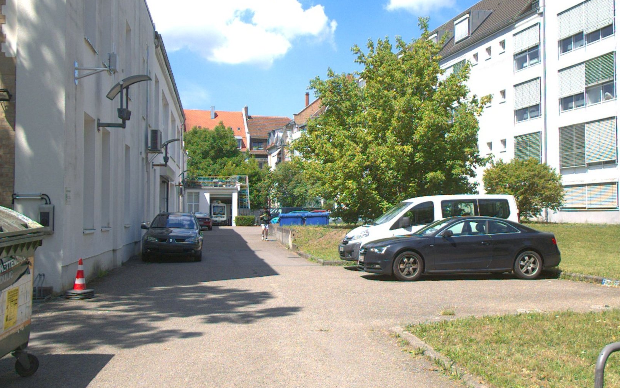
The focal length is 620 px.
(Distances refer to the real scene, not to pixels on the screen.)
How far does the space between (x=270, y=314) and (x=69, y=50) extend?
581 centimetres

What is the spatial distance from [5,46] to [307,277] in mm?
7754

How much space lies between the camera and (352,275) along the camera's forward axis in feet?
49.7

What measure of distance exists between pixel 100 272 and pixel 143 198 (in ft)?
24.0

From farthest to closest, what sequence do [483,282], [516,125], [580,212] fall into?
[516,125]
[580,212]
[483,282]

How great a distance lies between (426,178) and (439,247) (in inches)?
443

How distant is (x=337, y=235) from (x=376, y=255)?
448 inches

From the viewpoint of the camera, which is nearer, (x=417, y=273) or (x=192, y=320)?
(x=192, y=320)

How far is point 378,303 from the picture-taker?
990 cm

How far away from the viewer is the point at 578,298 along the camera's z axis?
33.6 ft

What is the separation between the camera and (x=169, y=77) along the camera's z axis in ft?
109

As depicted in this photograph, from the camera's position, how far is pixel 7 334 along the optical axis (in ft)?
16.3

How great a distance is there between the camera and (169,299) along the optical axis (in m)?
10.4

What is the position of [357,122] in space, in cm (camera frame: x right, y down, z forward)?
(199, -287, 2596)

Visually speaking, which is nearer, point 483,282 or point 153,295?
point 153,295

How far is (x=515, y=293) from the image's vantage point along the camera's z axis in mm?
11055

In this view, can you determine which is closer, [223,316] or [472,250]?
[223,316]

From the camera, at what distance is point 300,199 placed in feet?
243

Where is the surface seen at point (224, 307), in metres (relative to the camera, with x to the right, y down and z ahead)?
(-1.30, 1.65, 9.45)

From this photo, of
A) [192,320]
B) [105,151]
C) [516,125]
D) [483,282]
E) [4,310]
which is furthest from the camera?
[516,125]

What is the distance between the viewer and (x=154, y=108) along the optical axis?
2602 cm

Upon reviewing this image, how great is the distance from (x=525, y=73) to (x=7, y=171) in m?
33.5

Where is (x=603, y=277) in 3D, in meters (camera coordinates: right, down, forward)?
(6.08, 1.65, 12.73)
